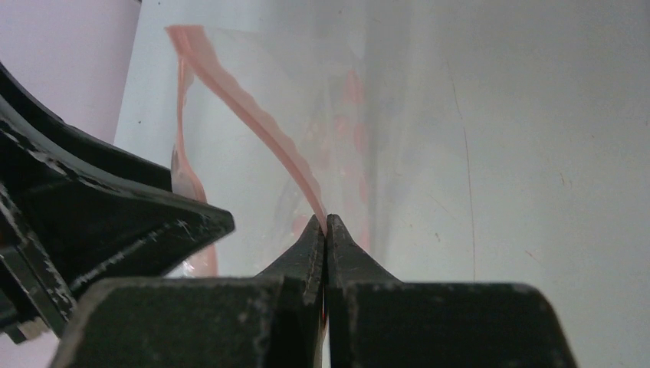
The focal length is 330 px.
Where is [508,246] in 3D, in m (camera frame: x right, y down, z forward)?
(0.145, 0.049, 0.262)

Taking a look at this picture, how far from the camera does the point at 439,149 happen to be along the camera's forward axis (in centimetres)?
30.7

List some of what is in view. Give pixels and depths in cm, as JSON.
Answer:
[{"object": "bag", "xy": [337, 130], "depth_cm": 37.5}, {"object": "zipper", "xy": [256, 115], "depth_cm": 45.4}]

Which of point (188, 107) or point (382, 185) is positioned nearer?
point (382, 185)

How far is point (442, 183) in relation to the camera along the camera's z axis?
300 millimetres

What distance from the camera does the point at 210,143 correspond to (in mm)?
492

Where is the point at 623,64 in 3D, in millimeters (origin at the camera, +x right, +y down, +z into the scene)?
(222, -91, 245)

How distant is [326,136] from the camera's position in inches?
15.05

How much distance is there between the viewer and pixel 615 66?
0.811 ft

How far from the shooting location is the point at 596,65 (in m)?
0.254

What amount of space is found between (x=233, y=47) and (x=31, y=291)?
468mm

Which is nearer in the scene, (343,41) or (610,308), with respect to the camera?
(610,308)

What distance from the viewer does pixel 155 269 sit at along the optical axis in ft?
0.513

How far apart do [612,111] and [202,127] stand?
0.488m

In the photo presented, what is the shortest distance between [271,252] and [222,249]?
85mm

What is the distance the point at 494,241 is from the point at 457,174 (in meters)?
0.064

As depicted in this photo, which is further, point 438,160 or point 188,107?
point 188,107

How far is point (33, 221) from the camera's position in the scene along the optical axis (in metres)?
0.119
